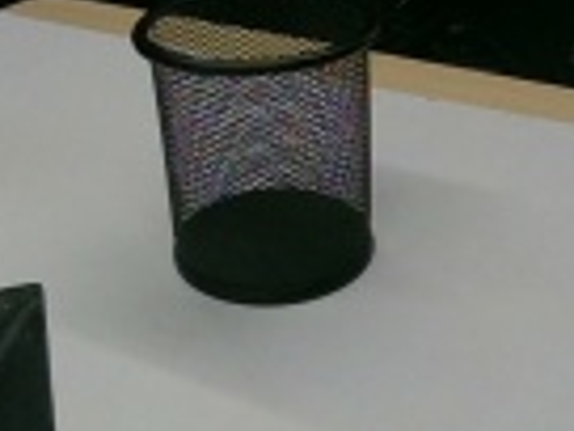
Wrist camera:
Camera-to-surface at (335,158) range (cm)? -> Somewhere near 33.2 cm.
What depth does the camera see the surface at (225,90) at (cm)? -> Around 30.7 cm.
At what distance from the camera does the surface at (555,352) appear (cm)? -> I'd say 31.7 cm.
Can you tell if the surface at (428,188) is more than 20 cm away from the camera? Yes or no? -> Yes.
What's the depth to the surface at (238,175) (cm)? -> 32.5 cm, roughly.
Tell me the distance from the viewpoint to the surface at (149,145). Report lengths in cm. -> Looks like 47.7 cm.
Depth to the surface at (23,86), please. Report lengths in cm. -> 55.5 cm from the camera.
